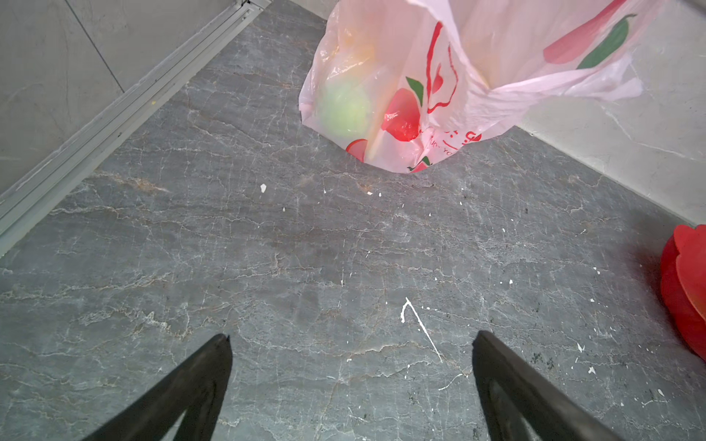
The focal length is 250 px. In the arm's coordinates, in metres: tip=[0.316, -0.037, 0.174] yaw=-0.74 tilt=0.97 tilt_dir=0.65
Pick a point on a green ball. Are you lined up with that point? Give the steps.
Green ball: pixel (344, 109)
Going straight down, the gripper lands at: (306, 350)
Gap right in the picture ≈ 0.019 m
Gap up in the picture ≈ 0.230 m
Picture right, in the arm's axes = (cos(yaw), sin(yaw)) = (cos(-0.74), sin(-0.74)) = (0.738, -0.674)
Picture up, in the arm's axes = (-sin(yaw), cos(yaw)) = (0.674, 0.738)
Move = gap right · picture right + gap up · picture up = 0.019 · (0.738, -0.674) + 0.230 · (0.674, 0.738) = (0.169, 0.157) m
New position = tip + move = (0.316, -0.037) + (0.169, 0.157) = (0.485, 0.120) m
Distance to move = √(0.169² + 0.157²) = 0.231 m
Lined up (within 0.02 m)? 0.231 ≥ 0.02, so no
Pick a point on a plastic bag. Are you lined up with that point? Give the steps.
Plastic bag: pixel (432, 97)
Going straight down, the gripper lands at: (306, 350)
Gap right in the picture ≈ 0.065 m
Gap up in the picture ≈ 0.157 m
Picture right, in the arm's axes = (cos(yaw), sin(yaw)) = (cos(-0.74), sin(-0.74)) = (0.738, -0.674)
Picture up, in the arm's axes = (-sin(yaw), cos(yaw)) = (0.674, 0.738)
Move = gap right · picture right + gap up · picture up = 0.065 · (0.738, -0.674) + 0.157 · (0.674, 0.738) = (0.154, 0.072) m
New position = tip + move = (0.316, -0.037) + (0.154, 0.072) = (0.470, 0.035) m
Distance to move = √(0.154² + 0.072²) = 0.170 m
Lined up (within 0.02 m)? 0.170 ≥ 0.02, so no
